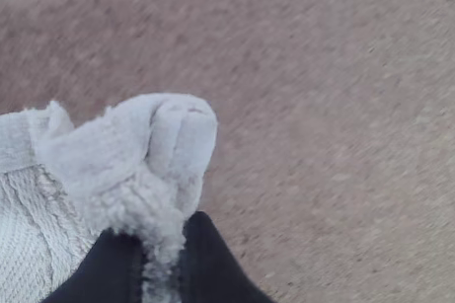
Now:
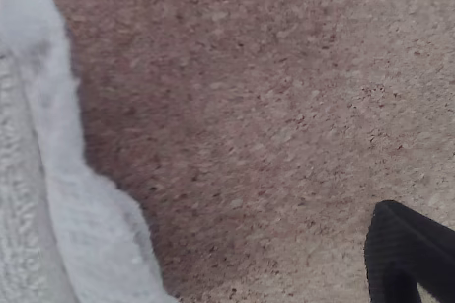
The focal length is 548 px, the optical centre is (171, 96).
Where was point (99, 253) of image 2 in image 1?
out of view
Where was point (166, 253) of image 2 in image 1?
out of view
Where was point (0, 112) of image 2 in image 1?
out of view
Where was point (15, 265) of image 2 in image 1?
out of view
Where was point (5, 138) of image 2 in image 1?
out of view
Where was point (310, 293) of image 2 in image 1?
out of view
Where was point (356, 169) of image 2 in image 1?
out of view
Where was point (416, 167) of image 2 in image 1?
out of view
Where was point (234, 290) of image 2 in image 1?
out of view
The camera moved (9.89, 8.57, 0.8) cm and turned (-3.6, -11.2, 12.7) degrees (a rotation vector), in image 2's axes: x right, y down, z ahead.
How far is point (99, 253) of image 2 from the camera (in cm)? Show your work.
Match in image 1: out of view, so can't triangulate
Depth by eye ≈ 10.8 cm
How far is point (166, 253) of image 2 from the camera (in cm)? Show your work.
Match in image 1: out of view, so can't triangulate
Depth by eye ≈ 11.4 cm
